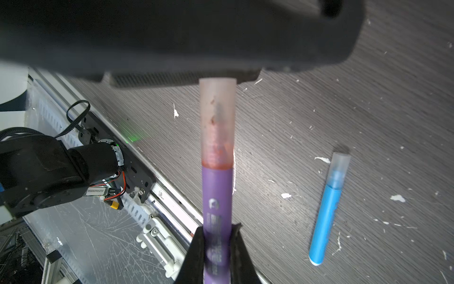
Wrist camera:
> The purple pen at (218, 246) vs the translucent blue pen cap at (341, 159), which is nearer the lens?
The purple pen
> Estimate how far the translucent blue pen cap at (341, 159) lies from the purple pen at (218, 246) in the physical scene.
About 17.0 cm
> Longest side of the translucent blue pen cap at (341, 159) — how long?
About 3.7 cm
